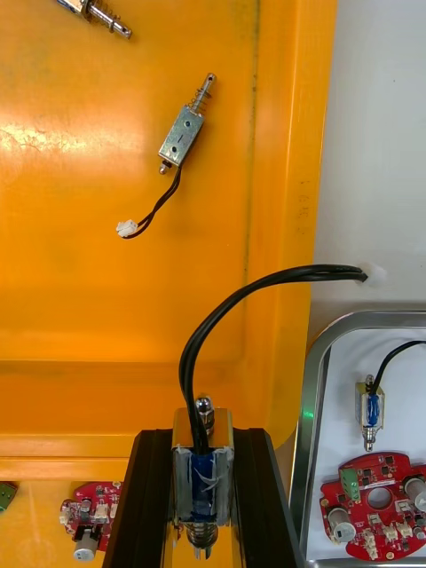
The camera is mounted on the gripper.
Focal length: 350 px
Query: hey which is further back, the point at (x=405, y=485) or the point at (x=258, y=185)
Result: The point at (x=405, y=485).
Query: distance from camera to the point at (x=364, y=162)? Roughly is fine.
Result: Roughly 21 centimeters.
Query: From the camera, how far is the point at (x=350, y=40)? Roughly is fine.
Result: Roughly 19 centimeters.
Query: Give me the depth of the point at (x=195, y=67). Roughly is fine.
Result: Roughly 19 centimeters.
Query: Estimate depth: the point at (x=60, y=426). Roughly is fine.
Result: Roughly 18 centimeters.
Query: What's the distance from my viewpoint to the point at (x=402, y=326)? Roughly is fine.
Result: Roughly 21 centimeters.
